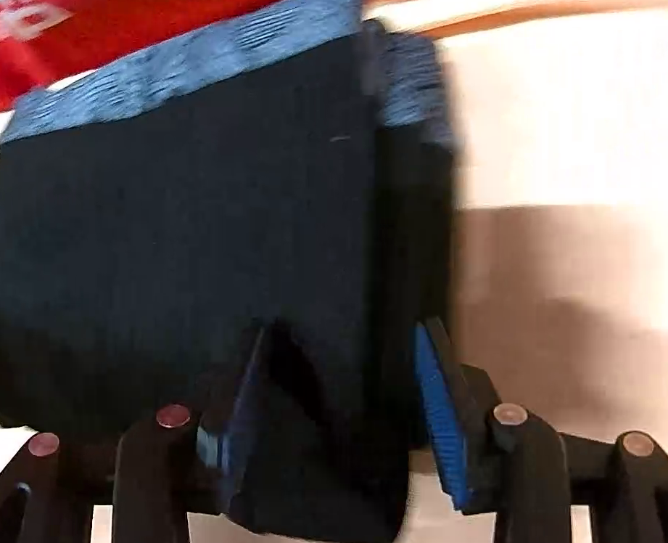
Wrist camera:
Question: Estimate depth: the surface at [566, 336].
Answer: The camera is 157 mm from the surface at [566, 336].

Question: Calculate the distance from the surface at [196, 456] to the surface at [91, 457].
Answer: Estimated: 20 mm.

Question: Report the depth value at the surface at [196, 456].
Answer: 73 mm or so.

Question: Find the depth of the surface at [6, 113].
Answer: Approximately 328 mm.

